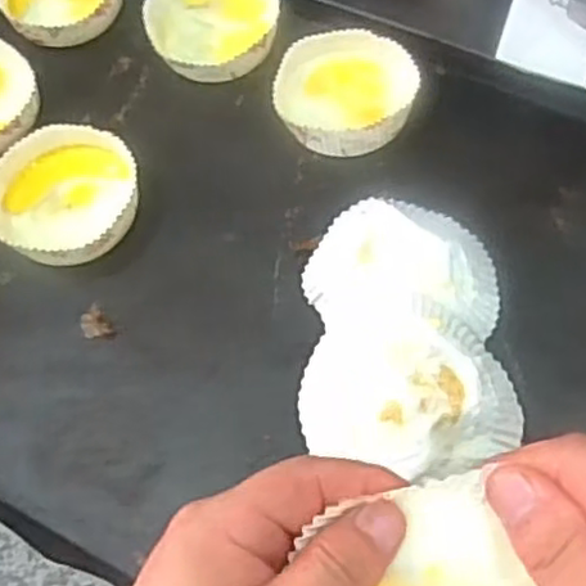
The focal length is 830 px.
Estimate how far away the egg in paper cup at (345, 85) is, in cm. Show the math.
Opposite edges: (271, 91), (419, 90)
Physical size ≈ 10.1 cm
Size in pixels = √((419 - 271)² + (91 - 90)²) = 148 px
Depth = focal length · physical size / size in pixels = 830 · 10.1 / 148 = 56.6 cm
